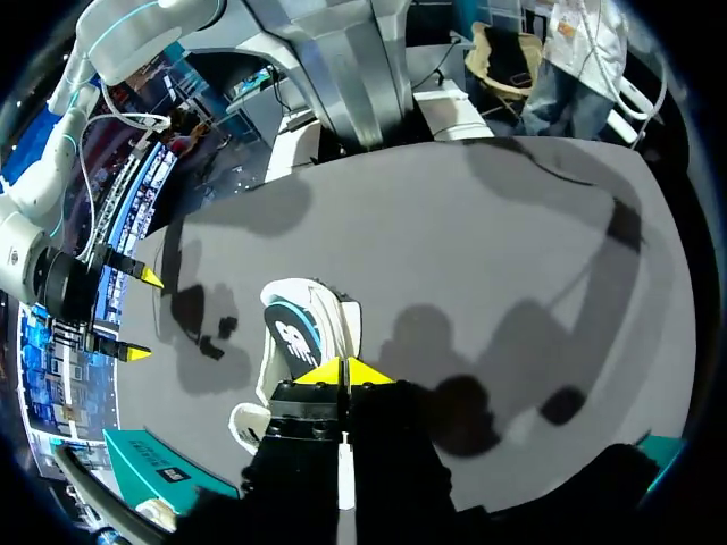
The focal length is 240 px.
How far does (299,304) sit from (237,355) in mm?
212

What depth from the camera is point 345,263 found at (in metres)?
0.342

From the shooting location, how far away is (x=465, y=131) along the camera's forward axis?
626mm

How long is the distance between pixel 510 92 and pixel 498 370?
5.501 feet

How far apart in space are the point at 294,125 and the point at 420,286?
0.935m

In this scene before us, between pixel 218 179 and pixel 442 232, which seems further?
pixel 218 179

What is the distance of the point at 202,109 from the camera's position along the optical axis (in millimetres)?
1824

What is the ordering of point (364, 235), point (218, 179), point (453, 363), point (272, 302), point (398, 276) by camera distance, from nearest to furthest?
point (272, 302), point (453, 363), point (398, 276), point (364, 235), point (218, 179)

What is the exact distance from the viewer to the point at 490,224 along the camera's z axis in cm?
29.9

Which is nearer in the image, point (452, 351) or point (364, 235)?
point (452, 351)

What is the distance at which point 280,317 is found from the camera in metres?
0.225

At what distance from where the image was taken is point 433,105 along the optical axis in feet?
2.343

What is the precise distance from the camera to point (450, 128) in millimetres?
647

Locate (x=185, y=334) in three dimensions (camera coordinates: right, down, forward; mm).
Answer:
(-349, 129, 393)

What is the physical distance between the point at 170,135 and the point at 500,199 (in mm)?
3866

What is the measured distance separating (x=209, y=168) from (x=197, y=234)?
2.274 meters

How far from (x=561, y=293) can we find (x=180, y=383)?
0.681 meters

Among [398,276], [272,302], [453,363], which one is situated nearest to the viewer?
[272,302]

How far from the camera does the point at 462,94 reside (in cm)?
69.6

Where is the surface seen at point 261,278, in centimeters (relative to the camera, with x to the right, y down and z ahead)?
(-15.5, 1.1, 37.8)

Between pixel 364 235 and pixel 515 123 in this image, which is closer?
pixel 364 235

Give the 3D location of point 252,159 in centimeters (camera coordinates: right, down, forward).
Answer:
(-92.3, -100.8, 185.1)

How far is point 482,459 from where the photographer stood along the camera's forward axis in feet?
0.646
